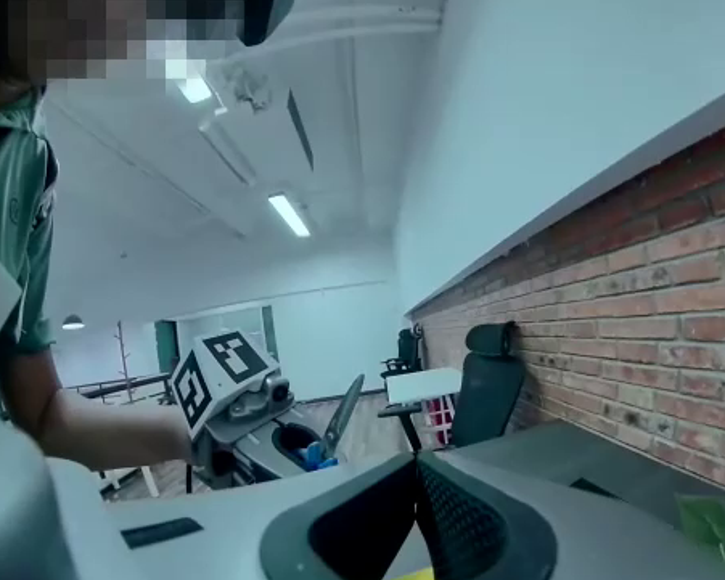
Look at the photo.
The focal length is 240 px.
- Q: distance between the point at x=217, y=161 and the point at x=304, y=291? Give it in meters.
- 2.39 m
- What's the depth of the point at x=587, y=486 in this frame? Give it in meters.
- 0.20 m
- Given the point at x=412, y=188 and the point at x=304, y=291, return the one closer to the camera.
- the point at x=412, y=188
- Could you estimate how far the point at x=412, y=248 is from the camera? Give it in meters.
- 2.47 m
